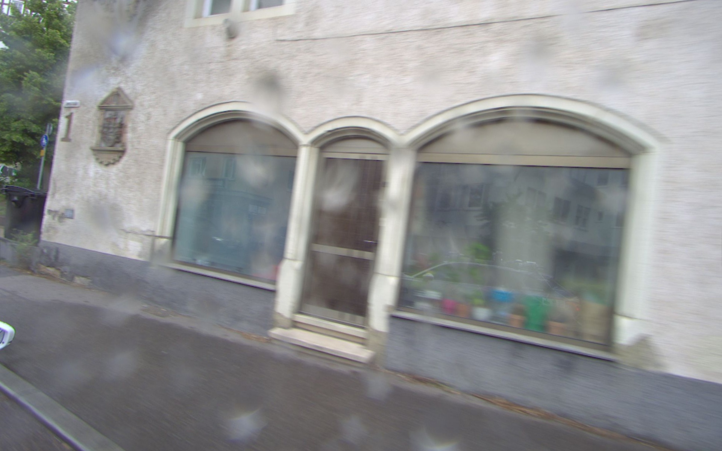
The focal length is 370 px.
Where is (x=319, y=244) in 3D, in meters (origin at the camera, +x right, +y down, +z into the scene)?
(-0.57, 0.12, 4.86)

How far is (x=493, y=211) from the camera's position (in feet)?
12.9

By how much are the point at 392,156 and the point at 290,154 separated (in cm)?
139

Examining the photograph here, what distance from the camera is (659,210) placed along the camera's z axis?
321 cm

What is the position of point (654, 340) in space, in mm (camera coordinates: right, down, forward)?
(2474, 859, 3151)

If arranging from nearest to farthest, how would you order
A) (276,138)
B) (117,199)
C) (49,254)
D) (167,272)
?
1. (276,138)
2. (167,272)
3. (117,199)
4. (49,254)

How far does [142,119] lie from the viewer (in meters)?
5.74

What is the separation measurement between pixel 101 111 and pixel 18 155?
11.2m

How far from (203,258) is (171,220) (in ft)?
2.29

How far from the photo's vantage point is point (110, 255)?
586 centimetres

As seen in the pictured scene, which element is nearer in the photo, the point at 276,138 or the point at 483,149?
the point at 483,149

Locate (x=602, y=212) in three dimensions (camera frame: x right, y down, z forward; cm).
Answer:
(258, -24, 399)

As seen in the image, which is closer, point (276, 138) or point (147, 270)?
point (276, 138)

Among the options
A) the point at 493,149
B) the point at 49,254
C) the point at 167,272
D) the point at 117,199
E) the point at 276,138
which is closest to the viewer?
the point at 493,149

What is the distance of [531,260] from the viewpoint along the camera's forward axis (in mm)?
4063

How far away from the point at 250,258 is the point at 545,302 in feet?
12.9

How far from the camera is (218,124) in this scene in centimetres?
535

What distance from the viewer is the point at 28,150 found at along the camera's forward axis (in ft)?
42.9

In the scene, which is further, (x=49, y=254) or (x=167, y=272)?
(x=49, y=254)

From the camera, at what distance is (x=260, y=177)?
5.63m

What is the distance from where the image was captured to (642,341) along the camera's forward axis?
126 inches

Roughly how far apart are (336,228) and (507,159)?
252 cm

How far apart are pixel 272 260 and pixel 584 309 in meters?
3.95
